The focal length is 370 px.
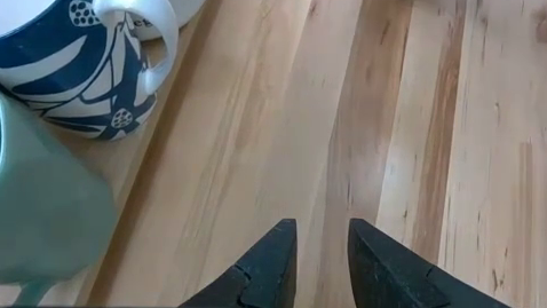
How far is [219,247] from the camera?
258 millimetres

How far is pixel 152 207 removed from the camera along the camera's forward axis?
0.275 m

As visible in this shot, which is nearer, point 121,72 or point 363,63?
point 121,72

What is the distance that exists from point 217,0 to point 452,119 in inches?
9.00

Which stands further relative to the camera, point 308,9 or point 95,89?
point 308,9

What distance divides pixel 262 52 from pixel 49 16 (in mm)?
184

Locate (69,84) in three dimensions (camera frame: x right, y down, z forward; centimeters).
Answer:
(-9.7, -3.3, 18.2)

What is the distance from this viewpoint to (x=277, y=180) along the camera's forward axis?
272 millimetres

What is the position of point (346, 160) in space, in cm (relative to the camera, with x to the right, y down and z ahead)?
(5.4, 0.5, 27.2)

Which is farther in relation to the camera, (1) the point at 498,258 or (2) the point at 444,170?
(2) the point at 444,170

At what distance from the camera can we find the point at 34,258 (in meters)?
0.171

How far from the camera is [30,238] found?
16.1cm

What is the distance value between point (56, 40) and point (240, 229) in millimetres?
157

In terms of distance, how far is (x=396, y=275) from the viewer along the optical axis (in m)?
0.069

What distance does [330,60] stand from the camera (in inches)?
12.12

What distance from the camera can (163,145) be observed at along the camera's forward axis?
0.965ft

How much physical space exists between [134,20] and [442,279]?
0.785 feet
